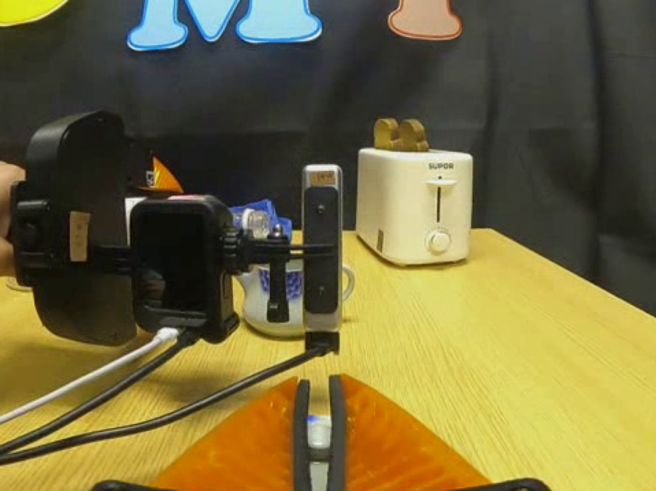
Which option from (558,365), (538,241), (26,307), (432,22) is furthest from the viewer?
(538,241)

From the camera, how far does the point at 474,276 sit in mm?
541

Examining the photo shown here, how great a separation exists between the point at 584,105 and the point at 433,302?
1.794 ft

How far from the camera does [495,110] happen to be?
76.3cm

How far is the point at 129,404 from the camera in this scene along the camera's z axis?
10.29 inches

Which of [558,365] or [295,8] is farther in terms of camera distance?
[295,8]

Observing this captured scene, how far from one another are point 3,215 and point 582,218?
0.831 metres

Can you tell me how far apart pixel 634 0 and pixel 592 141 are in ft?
1.085

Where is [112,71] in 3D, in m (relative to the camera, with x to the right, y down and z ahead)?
(-0.388, -0.343, 0.657)

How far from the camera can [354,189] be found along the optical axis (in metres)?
0.772

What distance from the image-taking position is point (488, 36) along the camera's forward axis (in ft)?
2.378

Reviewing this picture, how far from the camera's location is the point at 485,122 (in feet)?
2.530

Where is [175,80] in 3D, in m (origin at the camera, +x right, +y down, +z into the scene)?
(-0.266, -0.322, 0.678)

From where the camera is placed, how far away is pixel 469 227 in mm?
573

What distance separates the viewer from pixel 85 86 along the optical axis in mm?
658

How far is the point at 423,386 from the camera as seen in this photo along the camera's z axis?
11.89 inches

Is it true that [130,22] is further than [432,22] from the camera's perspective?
No

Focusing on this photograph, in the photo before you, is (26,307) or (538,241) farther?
(538,241)

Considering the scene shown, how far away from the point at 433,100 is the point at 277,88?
28.8cm

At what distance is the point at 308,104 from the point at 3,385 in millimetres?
657

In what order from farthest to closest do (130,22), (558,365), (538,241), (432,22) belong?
1. (538,241)
2. (432,22)
3. (130,22)
4. (558,365)

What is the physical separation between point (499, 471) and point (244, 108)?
69.5 cm

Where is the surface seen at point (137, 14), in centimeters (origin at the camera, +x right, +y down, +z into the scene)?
(-34.5, -46.2, 62.9)
